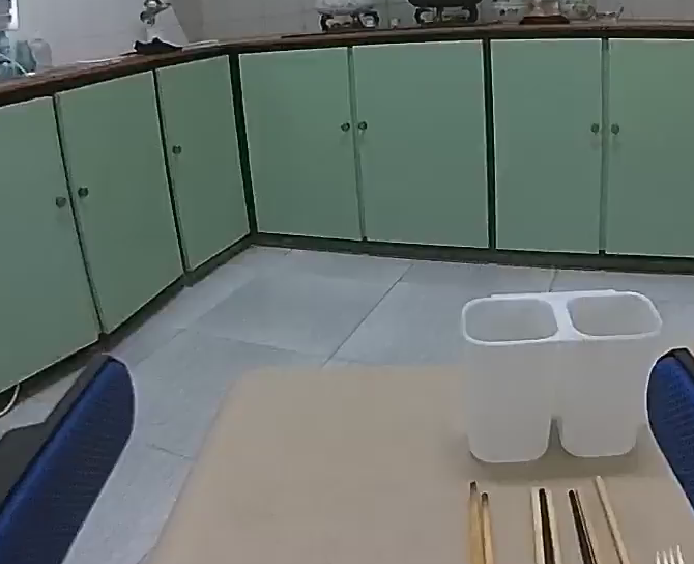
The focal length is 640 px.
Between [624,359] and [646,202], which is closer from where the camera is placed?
[624,359]

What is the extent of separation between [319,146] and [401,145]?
30.7 centimetres

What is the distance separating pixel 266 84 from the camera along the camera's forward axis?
7.181 feet

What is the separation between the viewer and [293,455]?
0.536m

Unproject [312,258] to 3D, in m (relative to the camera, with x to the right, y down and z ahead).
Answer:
(-0.126, -0.083, 2.318)

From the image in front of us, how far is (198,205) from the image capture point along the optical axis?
213.5cm

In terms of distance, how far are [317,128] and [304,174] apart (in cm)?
18.9

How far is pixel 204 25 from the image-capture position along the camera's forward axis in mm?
2790

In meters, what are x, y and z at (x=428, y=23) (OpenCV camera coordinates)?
(0.278, -0.890, 2.061)

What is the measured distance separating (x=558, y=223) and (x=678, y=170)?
42.6 centimetres

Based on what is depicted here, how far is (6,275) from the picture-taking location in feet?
4.712

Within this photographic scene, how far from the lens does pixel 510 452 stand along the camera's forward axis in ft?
1.624

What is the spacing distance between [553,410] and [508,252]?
1.651m

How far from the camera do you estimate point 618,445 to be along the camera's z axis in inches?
18.87

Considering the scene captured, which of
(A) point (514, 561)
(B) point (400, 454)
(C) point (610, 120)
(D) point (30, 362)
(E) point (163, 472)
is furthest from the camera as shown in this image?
(C) point (610, 120)

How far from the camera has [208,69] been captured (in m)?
2.100

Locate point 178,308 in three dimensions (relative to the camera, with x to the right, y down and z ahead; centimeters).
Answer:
(-54.0, 9.5, 200.6)

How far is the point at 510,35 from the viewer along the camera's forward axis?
5.800 feet

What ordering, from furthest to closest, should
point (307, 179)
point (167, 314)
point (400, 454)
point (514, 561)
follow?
point (307, 179) > point (167, 314) > point (400, 454) > point (514, 561)

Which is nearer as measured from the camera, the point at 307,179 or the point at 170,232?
the point at 170,232

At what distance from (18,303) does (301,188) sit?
45.36 inches

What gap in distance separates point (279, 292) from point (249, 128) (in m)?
0.655

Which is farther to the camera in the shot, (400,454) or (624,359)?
(400,454)
